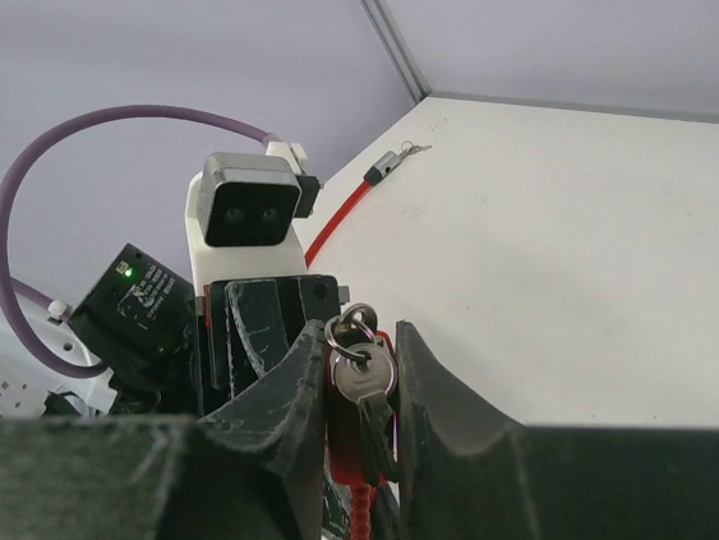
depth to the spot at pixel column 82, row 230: 79.3 cm
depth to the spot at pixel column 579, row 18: 56.5 cm
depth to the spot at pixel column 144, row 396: 30.6 cm
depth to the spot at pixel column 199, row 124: 81.8 cm
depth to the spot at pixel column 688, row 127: 50.2 cm
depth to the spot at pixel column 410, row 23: 83.7 cm
